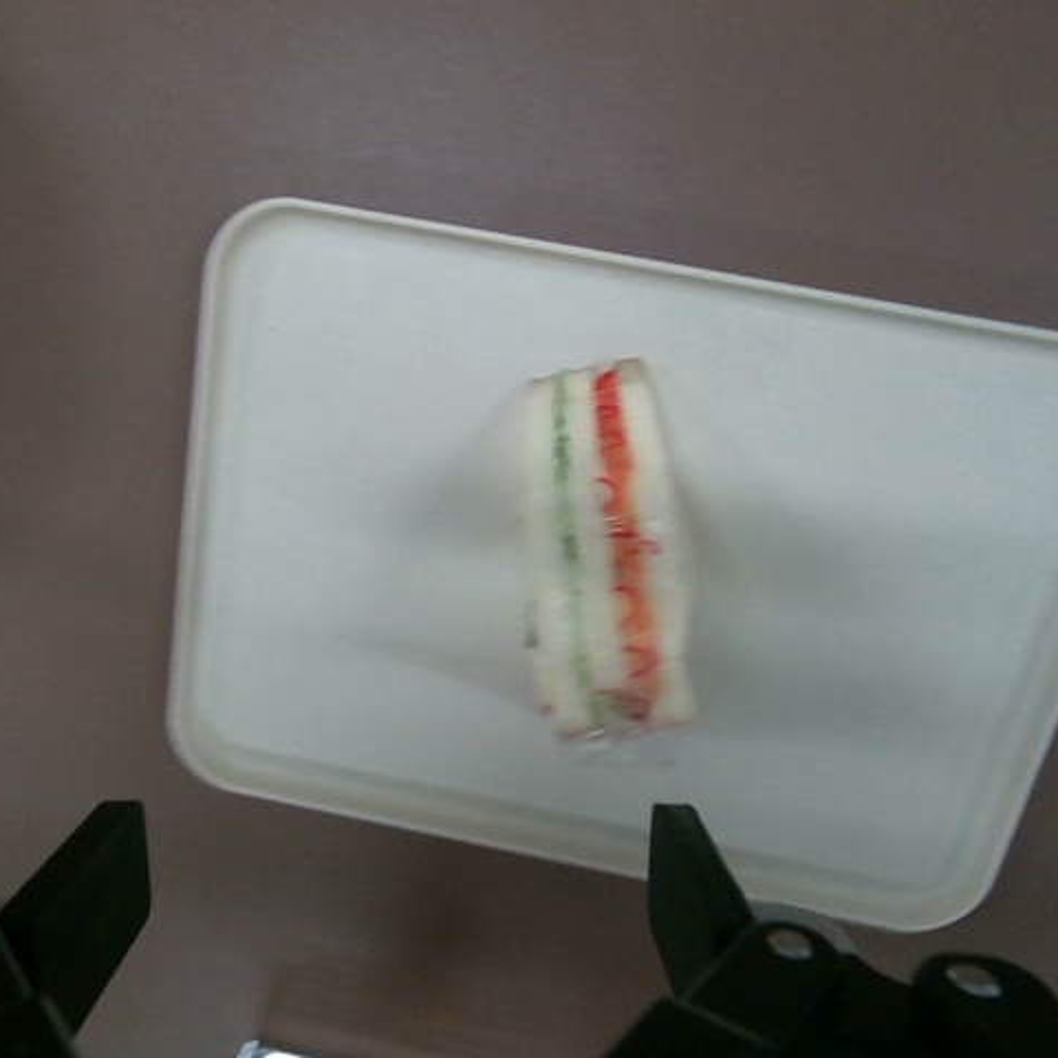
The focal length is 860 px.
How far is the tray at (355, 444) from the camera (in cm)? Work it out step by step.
Actual size ≈ 27.2 cm
Edge pixels: (597, 868), (701, 271)
Apparent size = √((701 - 597)² + (868 - 271)²) = 606 px
Depth = focal length × actual size / apparent size = 860 × 27.2 / 606 = 38.6 cm
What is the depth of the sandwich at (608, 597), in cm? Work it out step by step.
Actual size ≈ 14.4 cm
Edge pixels: (595, 368), (616, 733)
Apparent size = √((616 - 595)² + (733 - 368)²) = 366 px
Depth = focal length × actual size / apparent size = 860 × 14.4 / 366 = 33.8 cm
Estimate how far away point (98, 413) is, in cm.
37.5
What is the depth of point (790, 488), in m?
0.35
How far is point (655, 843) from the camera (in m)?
0.14
